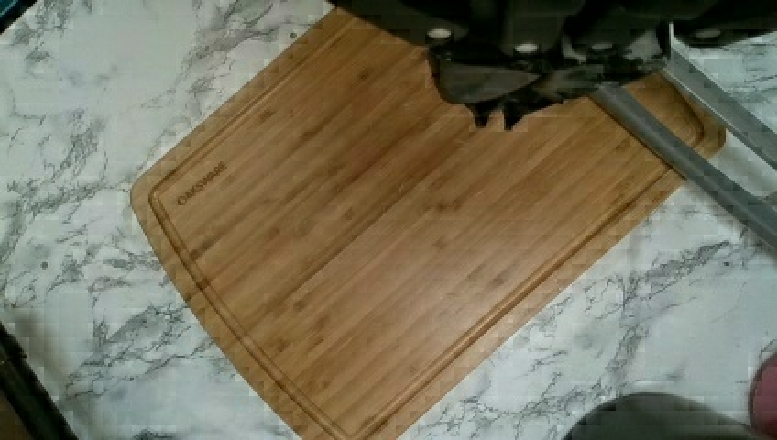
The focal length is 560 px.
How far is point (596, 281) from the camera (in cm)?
44.7
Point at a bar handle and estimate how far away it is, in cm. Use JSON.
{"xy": [677, 156], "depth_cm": 41.9}
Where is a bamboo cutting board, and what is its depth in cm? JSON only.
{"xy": [413, 248], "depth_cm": 44.6}
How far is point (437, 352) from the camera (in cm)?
43.7
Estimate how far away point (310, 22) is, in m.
0.479
